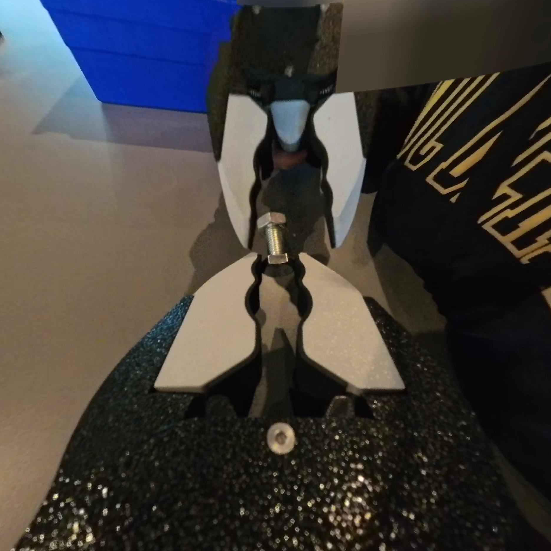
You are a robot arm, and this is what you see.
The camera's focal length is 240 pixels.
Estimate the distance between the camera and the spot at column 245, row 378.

7.1 cm

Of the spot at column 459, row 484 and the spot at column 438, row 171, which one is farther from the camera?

The spot at column 438, row 171

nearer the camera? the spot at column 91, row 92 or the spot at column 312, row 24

The spot at column 312, row 24

